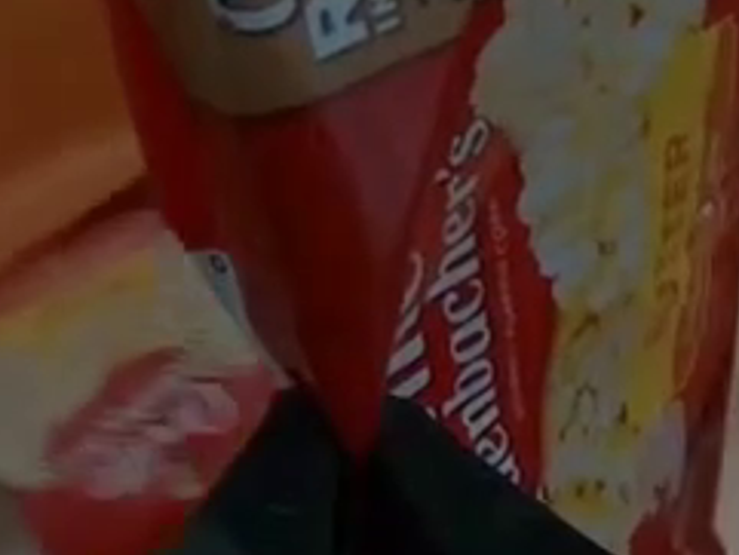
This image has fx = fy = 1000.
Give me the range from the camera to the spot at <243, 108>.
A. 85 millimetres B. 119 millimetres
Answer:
A. 85 millimetres
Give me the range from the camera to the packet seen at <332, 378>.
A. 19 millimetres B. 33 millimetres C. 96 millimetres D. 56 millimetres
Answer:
C. 96 millimetres
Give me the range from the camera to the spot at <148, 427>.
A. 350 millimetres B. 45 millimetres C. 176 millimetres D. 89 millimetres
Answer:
A. 350 millimetres
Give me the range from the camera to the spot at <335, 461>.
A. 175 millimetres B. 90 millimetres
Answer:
B. 90 millimetres
